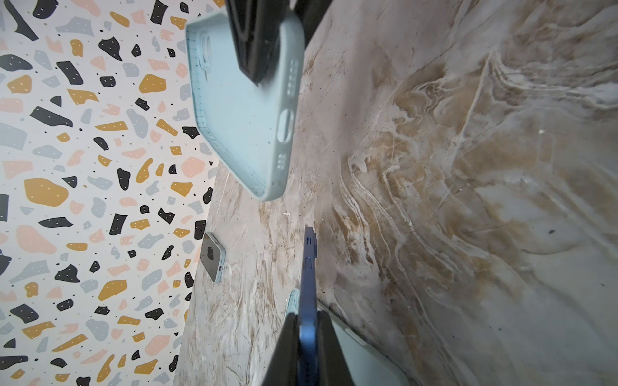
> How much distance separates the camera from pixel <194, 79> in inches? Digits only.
7.3
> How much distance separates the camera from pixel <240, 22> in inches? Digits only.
3.1
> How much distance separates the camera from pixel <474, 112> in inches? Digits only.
6.1
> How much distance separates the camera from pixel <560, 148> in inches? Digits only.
4.7
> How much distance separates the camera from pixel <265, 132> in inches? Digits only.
4.1
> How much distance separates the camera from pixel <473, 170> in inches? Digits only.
5.9
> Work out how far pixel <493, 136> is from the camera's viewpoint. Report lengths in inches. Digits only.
5.7
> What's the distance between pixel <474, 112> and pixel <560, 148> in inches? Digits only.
2.0
